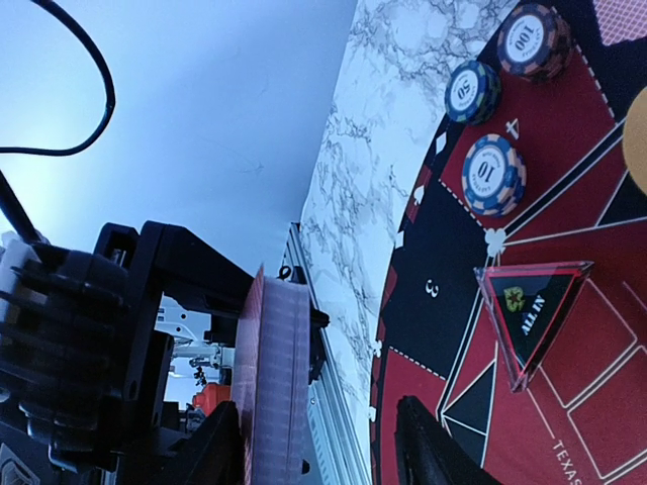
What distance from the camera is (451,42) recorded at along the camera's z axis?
21.7 cm

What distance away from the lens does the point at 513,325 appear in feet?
0.477

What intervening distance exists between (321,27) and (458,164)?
15.20 inches

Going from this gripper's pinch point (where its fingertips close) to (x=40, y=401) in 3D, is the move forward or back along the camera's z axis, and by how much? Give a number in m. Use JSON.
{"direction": "back", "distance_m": 0.057}

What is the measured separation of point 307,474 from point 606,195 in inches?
19.32

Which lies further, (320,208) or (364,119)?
(320,208)

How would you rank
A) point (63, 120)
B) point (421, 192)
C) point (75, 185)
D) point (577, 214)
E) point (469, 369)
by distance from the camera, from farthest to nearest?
point (75, 185)
point (63, 120)
point (421, 192)
point (469, 369)
point (577, 214)

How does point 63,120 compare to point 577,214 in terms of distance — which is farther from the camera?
point 63,120

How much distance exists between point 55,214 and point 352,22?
2.201 feet

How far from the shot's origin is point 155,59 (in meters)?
0.452

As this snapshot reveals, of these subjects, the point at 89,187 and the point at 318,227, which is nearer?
the point at 318,227

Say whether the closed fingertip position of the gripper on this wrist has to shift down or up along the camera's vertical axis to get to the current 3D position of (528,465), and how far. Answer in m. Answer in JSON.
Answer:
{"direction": "down", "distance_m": 0.055}

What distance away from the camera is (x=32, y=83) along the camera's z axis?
1.375 ft

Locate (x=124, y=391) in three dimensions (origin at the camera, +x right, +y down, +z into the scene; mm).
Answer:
(-68, 54, 104)

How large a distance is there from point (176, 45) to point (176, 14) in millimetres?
50

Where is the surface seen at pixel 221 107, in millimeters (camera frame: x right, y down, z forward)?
(-151, -213, 523)

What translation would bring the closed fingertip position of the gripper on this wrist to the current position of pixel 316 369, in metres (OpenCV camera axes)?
(0.001, 0.115, 0.336)

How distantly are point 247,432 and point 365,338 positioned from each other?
244 millimetres

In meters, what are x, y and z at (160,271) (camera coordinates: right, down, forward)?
(-0.060, 0.012, 0.125)

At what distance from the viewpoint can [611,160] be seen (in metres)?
0.104

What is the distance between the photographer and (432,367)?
0.211 m

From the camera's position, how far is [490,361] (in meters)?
0.162

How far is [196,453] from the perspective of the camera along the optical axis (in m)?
0.064

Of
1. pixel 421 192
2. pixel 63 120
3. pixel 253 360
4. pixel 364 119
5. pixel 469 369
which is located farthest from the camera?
pixel 63 120

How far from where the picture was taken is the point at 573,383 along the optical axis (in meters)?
0.110

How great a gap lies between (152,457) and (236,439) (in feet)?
0.142

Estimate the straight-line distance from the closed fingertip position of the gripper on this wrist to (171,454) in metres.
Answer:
0.061
